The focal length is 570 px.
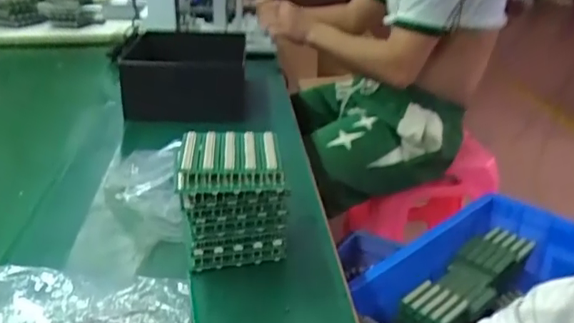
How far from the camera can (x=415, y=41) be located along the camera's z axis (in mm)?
1454

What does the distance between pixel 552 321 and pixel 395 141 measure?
3.305 feet

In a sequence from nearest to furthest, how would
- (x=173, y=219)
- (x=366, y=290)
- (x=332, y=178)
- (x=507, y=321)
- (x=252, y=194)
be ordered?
(x=507, y=321)
(x=252, y=194)
(x=173, y=219)
(x=366, y=290)
(x=332, y=178)

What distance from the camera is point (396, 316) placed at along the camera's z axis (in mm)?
978

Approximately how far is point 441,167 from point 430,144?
0.075 meters

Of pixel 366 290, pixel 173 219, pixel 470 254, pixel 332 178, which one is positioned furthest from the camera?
pixel 332 178

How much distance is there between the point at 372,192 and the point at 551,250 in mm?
398

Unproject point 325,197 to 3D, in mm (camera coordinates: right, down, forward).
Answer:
(89, 83, 1302)

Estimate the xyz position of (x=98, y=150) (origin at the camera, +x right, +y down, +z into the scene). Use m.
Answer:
(-0.250, -0.015, 0.752)

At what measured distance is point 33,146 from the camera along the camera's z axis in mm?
1454

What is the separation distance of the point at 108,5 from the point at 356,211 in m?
0.830

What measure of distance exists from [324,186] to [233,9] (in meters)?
0.502

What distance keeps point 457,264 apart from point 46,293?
795mm

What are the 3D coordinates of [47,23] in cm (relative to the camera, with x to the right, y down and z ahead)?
(-62.6, -35.9, 148.2)

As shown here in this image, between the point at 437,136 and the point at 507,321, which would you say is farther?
the point at 437,136

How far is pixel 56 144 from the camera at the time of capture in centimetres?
143.2

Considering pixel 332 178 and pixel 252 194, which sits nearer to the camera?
pixel 252 194

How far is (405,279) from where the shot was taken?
100.3cm

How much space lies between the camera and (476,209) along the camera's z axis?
113.2 cm

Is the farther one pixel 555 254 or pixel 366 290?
pixel 555 254

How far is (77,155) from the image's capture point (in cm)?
72.6

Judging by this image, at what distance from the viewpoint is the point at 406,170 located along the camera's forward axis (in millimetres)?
1336

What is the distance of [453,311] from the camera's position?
941mm
